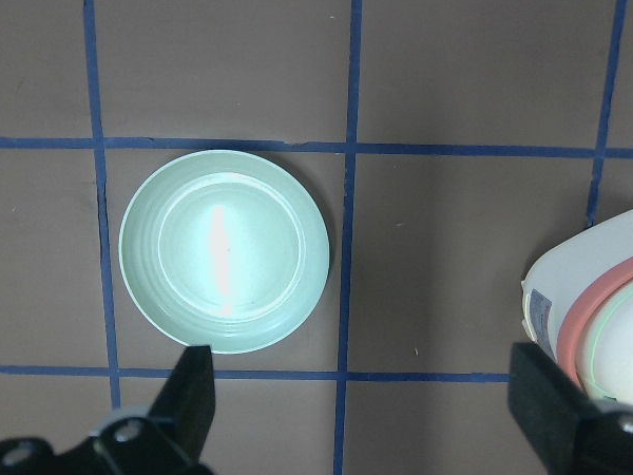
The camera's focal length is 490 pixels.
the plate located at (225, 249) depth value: 19 inches
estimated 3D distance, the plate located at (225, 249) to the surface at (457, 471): 13 inches
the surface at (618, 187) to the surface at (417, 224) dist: 8 inches
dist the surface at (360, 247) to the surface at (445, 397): 7 inches
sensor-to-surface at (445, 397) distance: 20 inches
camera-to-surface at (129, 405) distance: 20 inches
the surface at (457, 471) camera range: 21 inches
